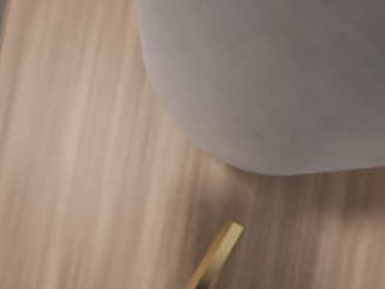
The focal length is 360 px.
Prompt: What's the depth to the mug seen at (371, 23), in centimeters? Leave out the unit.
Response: 2.5

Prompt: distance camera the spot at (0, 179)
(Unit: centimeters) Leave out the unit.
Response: 10.9

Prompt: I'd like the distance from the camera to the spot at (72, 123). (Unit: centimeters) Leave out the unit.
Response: 11.2

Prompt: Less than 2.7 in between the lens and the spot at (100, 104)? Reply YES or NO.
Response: NO

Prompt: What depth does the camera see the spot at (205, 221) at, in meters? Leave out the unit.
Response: 0.112

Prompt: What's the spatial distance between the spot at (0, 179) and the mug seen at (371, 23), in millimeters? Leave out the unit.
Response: 110

